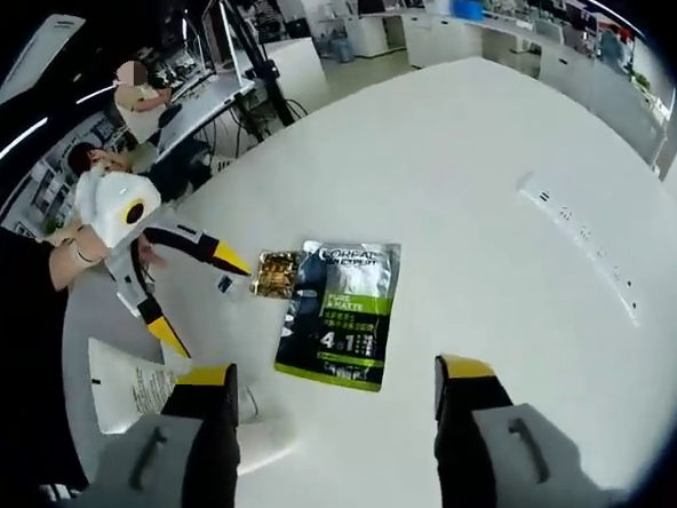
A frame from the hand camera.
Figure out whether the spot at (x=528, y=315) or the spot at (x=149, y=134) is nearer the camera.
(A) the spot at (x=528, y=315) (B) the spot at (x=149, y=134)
(A) the spot at (x=528, y=315)
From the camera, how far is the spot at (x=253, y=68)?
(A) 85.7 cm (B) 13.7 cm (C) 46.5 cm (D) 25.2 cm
(C) 46.5 cm
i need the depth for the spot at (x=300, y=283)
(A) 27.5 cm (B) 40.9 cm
(A) 27.5 cm
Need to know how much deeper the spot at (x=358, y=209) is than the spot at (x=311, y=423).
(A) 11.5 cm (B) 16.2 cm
(A) 11.5 cm
